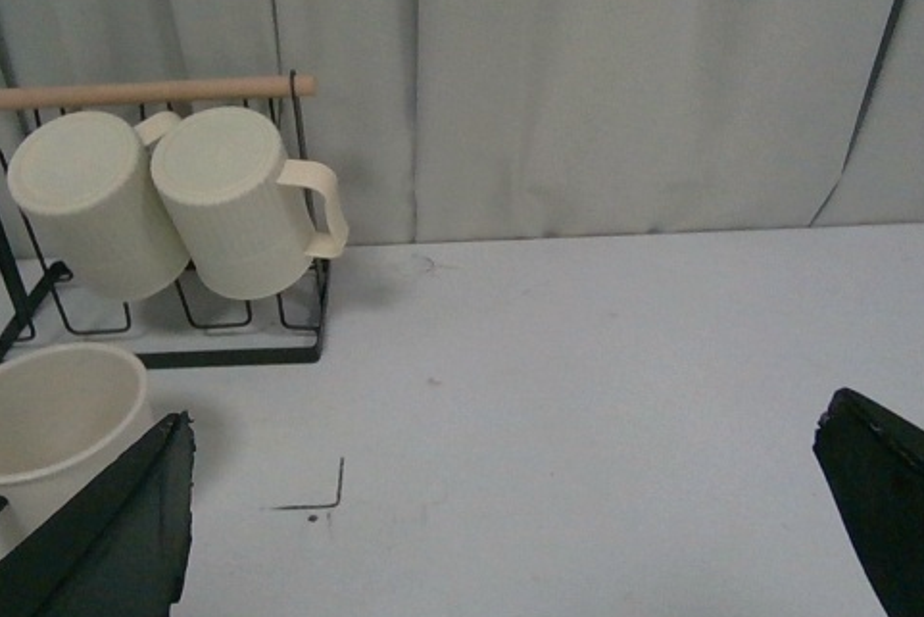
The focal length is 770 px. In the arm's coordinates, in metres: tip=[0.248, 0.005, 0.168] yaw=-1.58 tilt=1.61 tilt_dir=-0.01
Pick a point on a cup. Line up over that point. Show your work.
Cup: pixel (37, 439)
Where the gripper would land: below the image
Gap right in the image ≈ -0.215 m
Gap up in the image ≈ 0.230 m
Image right, in the arm's axes = (cos(yaw), sin(yaw)) = (cos(-1.58), sin(-1.58)) = (-0.009, -1.000)
Image up, in the arm's axes = (-sin(yaw), cos(yaw)) = (1.000, -0.009)
Move = gap right · image right + gap up · image up = -0.215 · (-0.009, -1.000) + 0.230 · (1.000, -0.009) = (0.232, 0.213) m
New position = tip + move = (0.248, 0.005) + (0.232, 0.213) = (0.480, 0.218) m
Distance to move = √(0.232² + 0.213²) = 0.315 m
Lined up already (within 0.02 m)? 0.315 ≥ 0.02, so no
